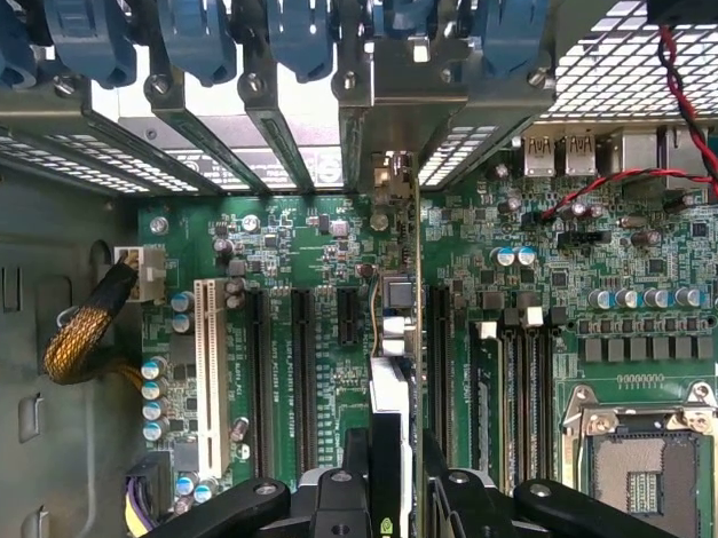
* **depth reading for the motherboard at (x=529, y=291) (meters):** 0.21
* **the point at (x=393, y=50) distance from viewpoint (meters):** 0.10
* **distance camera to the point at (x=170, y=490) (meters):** 0.20
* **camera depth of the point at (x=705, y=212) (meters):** 0.21
